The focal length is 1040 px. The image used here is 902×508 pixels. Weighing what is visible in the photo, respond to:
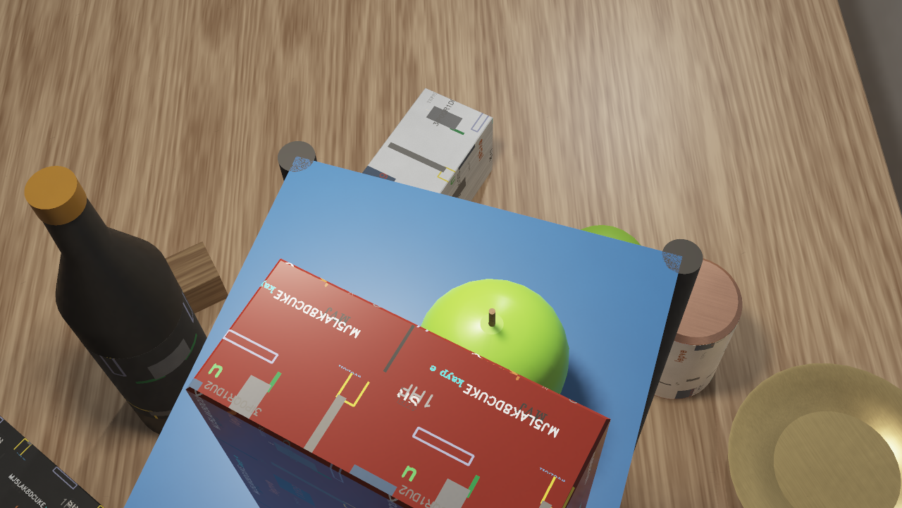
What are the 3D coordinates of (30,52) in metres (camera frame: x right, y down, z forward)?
(-0.424, -0.203, 1.047)

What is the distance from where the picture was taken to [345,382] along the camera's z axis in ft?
0.762

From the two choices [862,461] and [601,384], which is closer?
[601,384]

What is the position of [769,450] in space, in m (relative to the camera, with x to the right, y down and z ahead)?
(0.248, 0.153, 0.810)

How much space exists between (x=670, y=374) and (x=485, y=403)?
0.593 meters

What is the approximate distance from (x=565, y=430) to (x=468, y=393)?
23mm

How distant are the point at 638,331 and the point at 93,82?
75.1cm

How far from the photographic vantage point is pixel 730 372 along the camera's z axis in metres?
0.850

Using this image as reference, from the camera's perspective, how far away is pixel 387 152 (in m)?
0.875

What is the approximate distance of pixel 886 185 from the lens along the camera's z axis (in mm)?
938

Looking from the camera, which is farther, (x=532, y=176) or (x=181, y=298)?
(x=532, y=176)

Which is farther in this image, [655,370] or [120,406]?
[120,406]

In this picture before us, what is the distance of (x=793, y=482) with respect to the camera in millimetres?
798

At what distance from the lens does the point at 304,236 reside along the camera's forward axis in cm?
47.4

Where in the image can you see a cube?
(197,277)

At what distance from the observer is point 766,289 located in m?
0.888

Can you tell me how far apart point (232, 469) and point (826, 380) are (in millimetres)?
567

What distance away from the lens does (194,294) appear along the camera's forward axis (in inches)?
34.18
